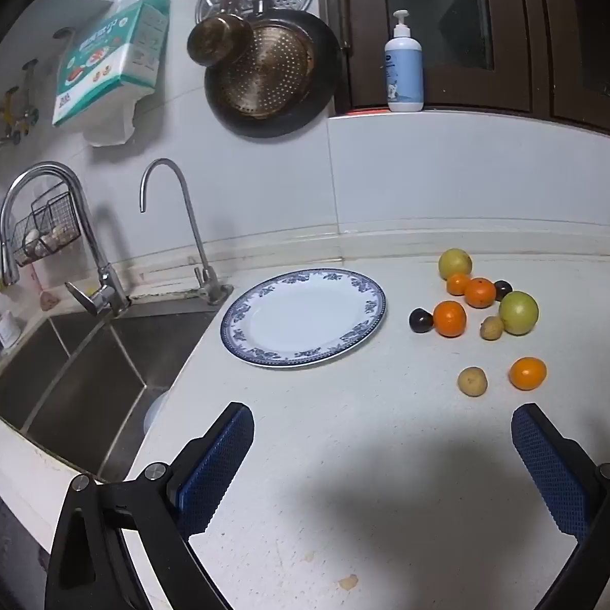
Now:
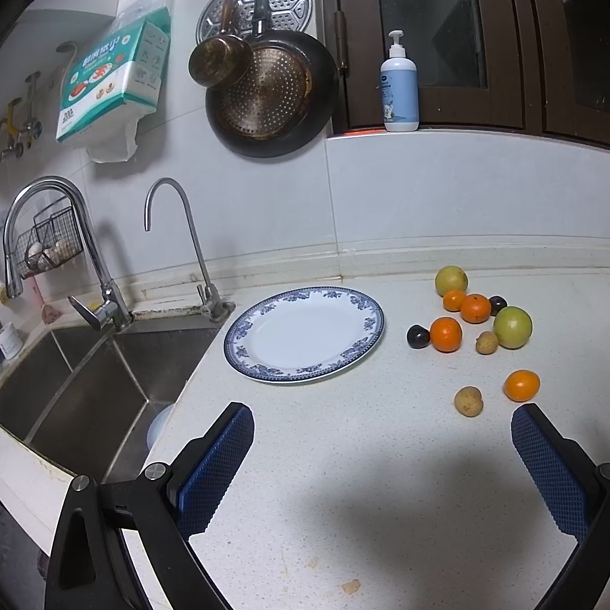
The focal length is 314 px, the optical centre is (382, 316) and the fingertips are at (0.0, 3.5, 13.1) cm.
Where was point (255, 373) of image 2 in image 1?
[252, 357]
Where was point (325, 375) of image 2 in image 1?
[323, 359]
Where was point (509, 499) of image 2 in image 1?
[512, 492]
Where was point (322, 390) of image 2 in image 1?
[320, 375]
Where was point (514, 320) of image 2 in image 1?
[520, 305]
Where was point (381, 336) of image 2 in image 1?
[382, 320]
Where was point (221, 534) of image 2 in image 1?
[214, 526]
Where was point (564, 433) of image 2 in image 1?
[565, 431]
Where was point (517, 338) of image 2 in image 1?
[523, 324]
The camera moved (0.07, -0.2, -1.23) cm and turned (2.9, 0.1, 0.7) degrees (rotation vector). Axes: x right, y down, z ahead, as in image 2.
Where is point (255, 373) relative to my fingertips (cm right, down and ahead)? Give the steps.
Match in image 1: (252, 357)
Lens distortion: small
Without the rotation = (252, 357) rotated by (-2.9, -0.1, -0.7) degrees = (251, 375)
Disparity in x = 251 - 255 = -4 px, too small to triangulate
Depth by eye ≈ 32.7 cm
Right of the camera ≈ -14.3 cm
Down from the camera ≈ 6.4 cm
Offset = (right, down, depth) - fingertips = (-14.3, 6.4, 32.7) - (0.0, 3.5, 13.1) = (-14.3, 2.9, 19.6) cm
Between the fingers? no
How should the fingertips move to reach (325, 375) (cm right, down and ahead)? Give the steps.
Match in image 1: (323, 359)
Lens distortion: small
Without the rotation = (323, 359) rotated by (-2.9, -0.1, -0.7) degrees = (323, 376)
Disparity in x = 323 - 325 = -2 px, too small to triangulate
Depth by eye ≈ 32.1 cm
Right of the camera ≈ -6.0 cm
Down from the camera ≈ 6.2 cm
Offset = (right, down, depth) - fingertips = (-6.0, 6.2, 32.1) - (0.0, 3.5, 13.1) = (-6.0, 2.7, 19.0) cm
Between the fingers? no
